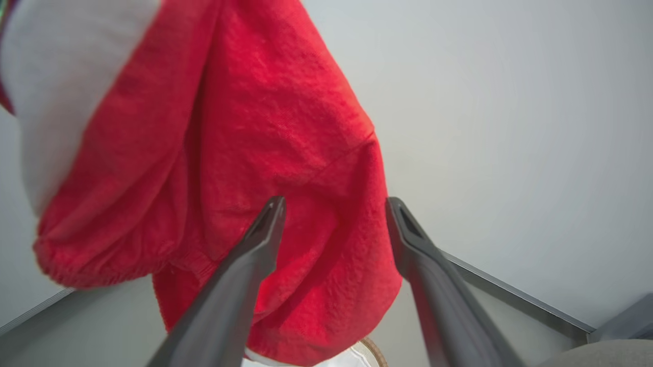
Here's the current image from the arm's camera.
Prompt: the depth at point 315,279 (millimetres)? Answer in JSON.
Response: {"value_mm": 148}

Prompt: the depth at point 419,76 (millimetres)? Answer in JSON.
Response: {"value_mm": 480}

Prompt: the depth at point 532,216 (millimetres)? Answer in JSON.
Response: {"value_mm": 479}

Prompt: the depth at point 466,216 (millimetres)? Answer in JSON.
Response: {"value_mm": 553}

